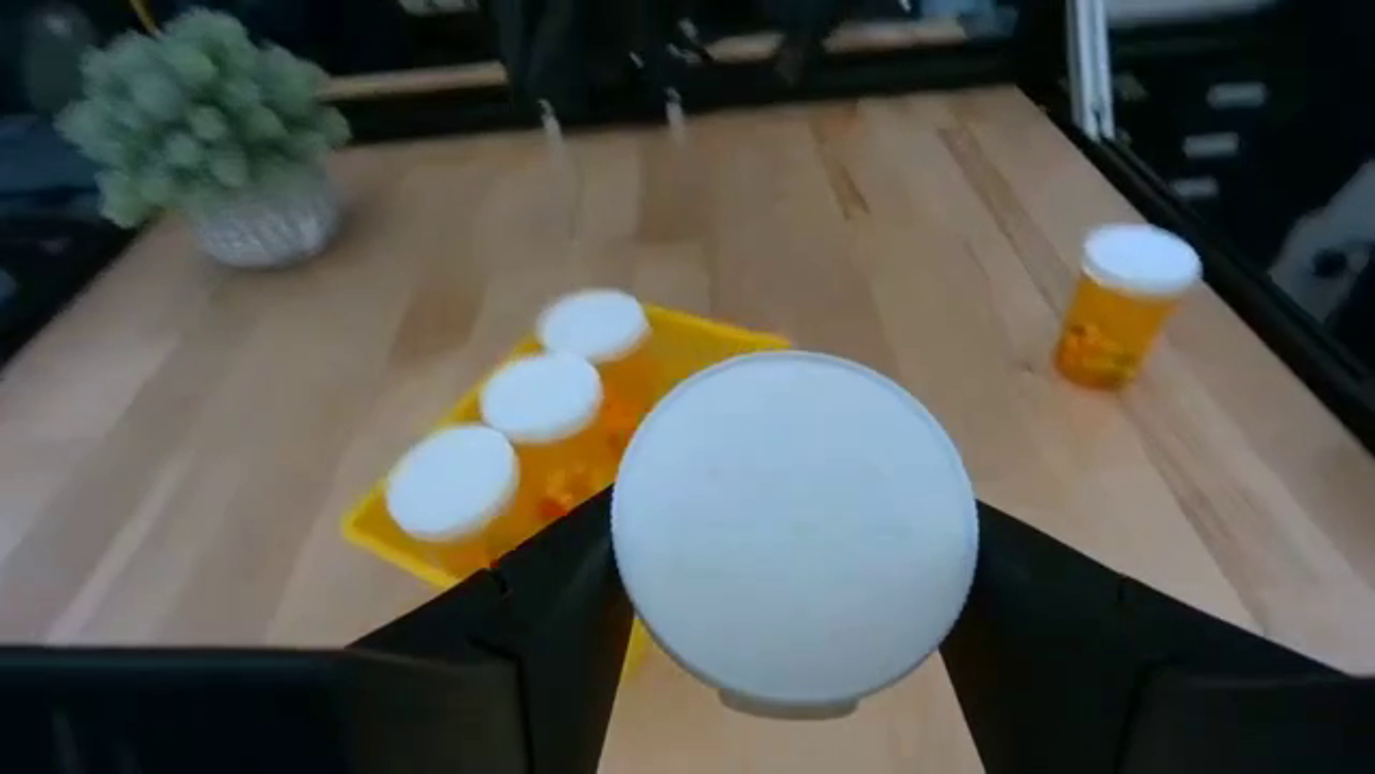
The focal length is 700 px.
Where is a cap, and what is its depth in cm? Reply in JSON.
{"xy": [793, 527], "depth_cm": 8.1}
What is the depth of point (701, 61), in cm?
59.5
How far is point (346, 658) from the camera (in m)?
0.036
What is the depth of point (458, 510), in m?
0.214
